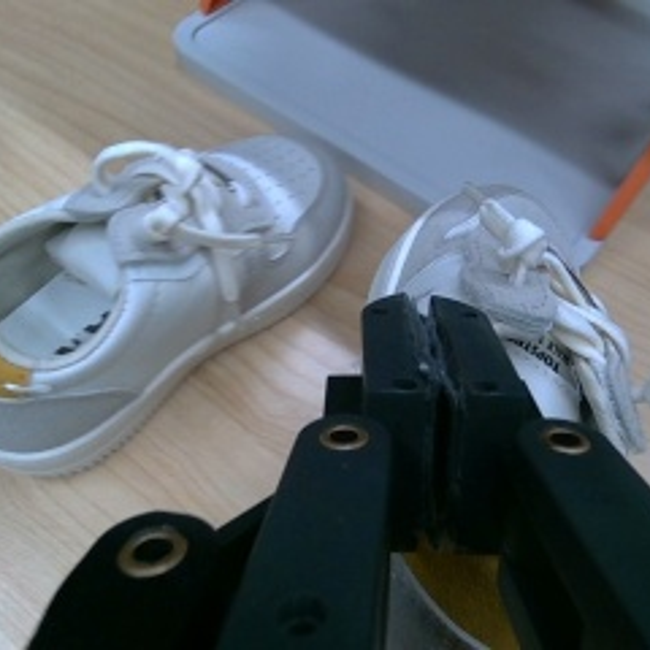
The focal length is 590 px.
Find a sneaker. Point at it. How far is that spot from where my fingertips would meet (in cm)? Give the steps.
Where the fingertips would meet: pixel (416, 359), depth ≈ 11.2 cm
Sneaker: pixel (85, 304), depth ≈ 19.5 cm
Forward = object depth - fingertip depth = 19.5 - 11.2 = 8.3 cm
Right of the fingertips ≈ -10.3 cm
Down from the fingertips ≈ -1.3 cm
Total distance = sqrt(forward^2 + right^2 + down^2) = sqrt(8.3^2 + (-10.3)^2 + (-1.3)^2) = 13.3 cm
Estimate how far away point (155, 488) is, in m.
0.199
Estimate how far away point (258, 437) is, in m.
0.211
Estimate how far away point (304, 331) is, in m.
0.234
